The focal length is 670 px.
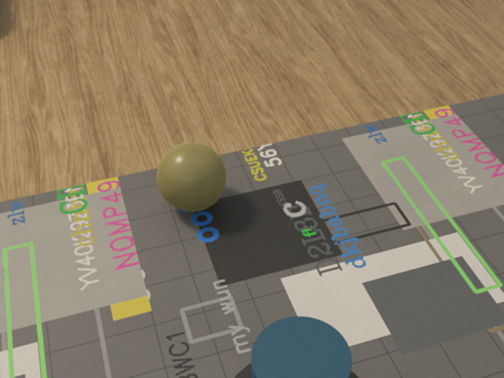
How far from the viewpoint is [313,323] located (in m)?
0.208

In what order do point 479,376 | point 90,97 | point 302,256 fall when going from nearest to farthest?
point 479,376, point 302,256, point 90,97

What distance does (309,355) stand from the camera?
7.85 inches

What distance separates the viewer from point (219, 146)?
1.644m

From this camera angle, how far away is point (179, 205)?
400mm

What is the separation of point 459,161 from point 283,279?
0.158 meters

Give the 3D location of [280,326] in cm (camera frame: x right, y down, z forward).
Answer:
(0.9, 4.3, 20.7)

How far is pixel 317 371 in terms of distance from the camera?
0.195m

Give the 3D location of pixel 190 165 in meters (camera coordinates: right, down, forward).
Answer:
(-0.036, -0.014, 0.390)

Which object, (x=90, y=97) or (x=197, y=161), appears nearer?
(x=197, y=161)

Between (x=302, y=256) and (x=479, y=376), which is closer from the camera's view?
(x=479, y=376)

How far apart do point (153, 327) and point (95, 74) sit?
5.379ft

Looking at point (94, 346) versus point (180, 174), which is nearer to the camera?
point (94, 346)

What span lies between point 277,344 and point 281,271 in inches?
7.04

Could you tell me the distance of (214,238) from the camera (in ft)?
1.316

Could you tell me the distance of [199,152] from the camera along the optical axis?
1.297ft

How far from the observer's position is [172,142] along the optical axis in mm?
1659

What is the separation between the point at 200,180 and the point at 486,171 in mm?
192

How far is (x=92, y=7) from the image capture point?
219.4cm

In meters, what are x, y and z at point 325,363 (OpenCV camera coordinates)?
(0.022, 0.052, 0.197)

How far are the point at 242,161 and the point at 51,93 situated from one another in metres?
1.499

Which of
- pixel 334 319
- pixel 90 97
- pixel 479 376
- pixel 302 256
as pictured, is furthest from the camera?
pixel 90 97
